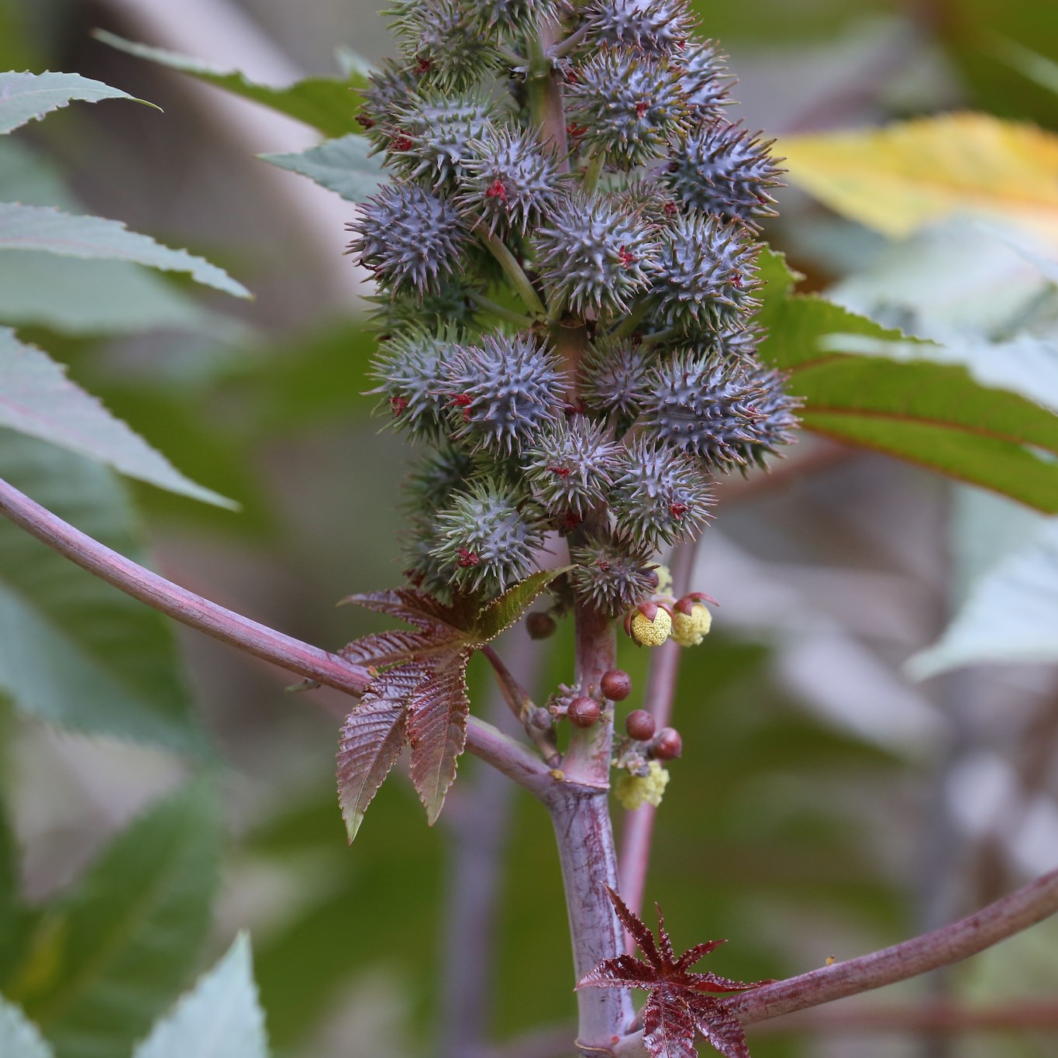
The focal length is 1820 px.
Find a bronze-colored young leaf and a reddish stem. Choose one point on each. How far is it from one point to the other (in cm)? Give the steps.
Bronze-colored young leaf: pixel (420, 690), depth ≈ 28.6 cm
Reddish stem: pixel (167, 591), depth ≈ 27.9 cm
Difference in the image plane ≈ 4.2 cm
Depth difference = 28.6 - 27.9 = 0.7 cm
Straight-line distance = √(difference in the image plane² + depth difference²) = √(4.2² + 0.7²) = 4.3 cm
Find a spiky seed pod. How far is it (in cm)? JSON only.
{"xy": [711, 408], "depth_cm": 29.2}
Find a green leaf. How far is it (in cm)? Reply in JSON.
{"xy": [923, 406], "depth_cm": 34.9}
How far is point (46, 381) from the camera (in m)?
0.279
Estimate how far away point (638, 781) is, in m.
0.306
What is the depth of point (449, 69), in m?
0.299
